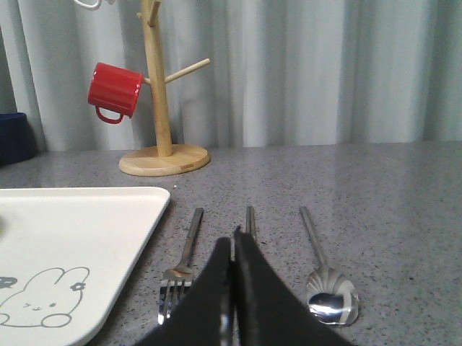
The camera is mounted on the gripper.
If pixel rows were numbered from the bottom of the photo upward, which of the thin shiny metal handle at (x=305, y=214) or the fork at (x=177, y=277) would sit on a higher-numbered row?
The thin shiny metal handle.
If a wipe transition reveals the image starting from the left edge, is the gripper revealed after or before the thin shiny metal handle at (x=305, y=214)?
Before.
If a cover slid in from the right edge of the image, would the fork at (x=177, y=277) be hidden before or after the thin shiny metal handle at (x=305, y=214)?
After.
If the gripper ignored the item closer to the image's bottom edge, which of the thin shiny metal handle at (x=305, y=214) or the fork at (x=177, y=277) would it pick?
The thin shiny metal handle.
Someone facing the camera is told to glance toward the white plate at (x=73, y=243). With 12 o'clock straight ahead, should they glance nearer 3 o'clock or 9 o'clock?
3 o'clock.
